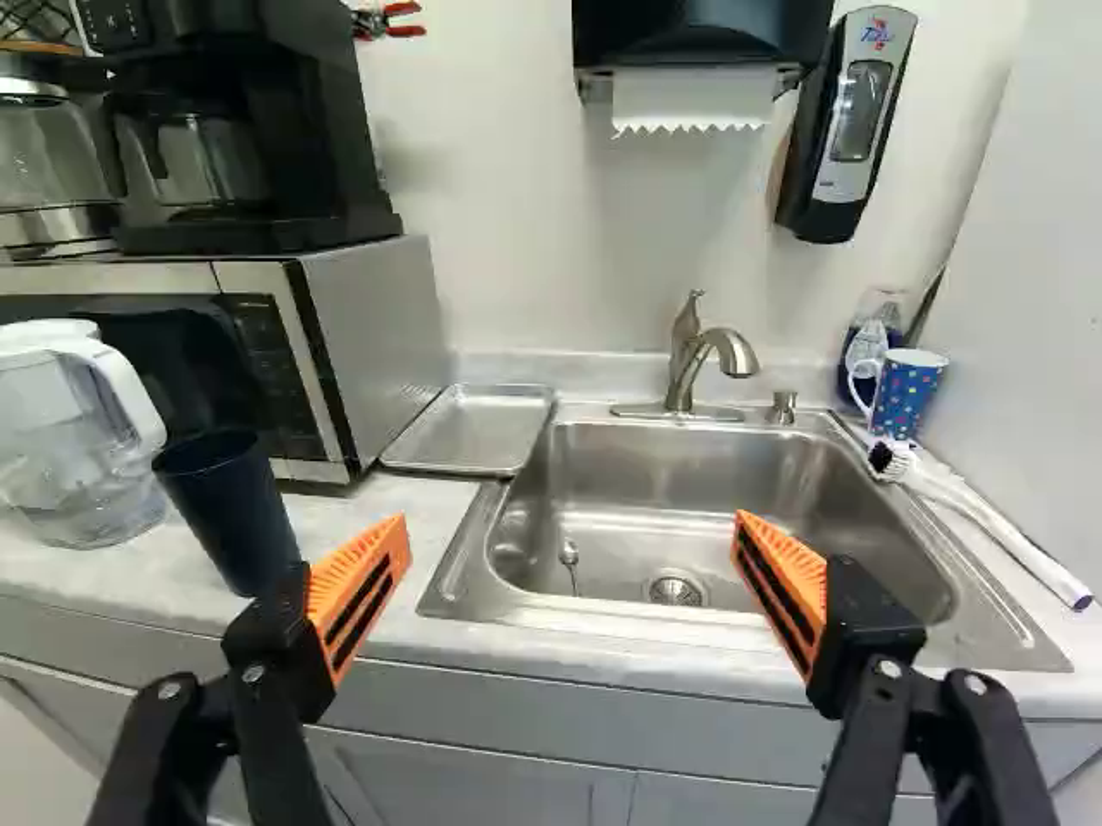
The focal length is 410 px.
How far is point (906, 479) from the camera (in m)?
0.539
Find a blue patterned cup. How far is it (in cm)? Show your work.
Location: (908, 377)
Edge pixels: (872, 432), (906, 349)
Size in the image = √((906 − 872)² + (432 − 349)²) = 90 px
True size ≈ 13.6 cm
Depth = focal length × true size ÷ size in the image = 410 × 13.6 ÷ 90 = 62.0 cm
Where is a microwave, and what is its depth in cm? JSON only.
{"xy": [315, 351], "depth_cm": 44.8}
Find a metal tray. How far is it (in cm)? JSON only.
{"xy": [479, 429], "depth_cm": 68.1}
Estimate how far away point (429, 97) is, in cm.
62.7
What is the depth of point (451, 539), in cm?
47.4
